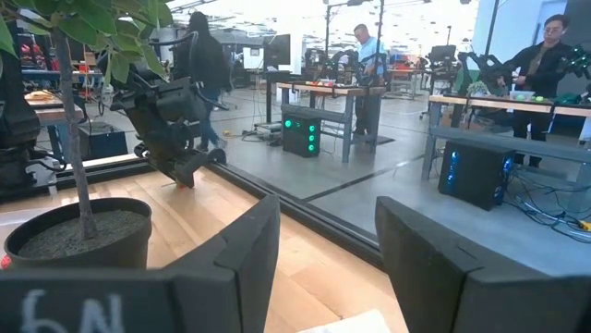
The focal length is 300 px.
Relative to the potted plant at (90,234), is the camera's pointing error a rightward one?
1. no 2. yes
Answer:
2
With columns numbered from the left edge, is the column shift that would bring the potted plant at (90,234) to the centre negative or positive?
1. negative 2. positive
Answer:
2
